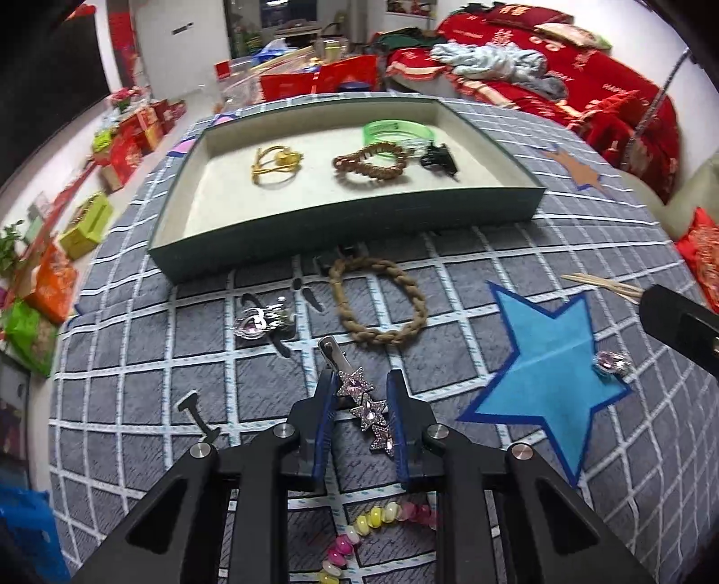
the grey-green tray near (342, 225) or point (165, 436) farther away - the grey-green tray near (342, 225)
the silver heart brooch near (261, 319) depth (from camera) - 11.5 cm
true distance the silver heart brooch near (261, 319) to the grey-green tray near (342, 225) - 6.0 cm
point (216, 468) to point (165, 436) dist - 5.0 cm
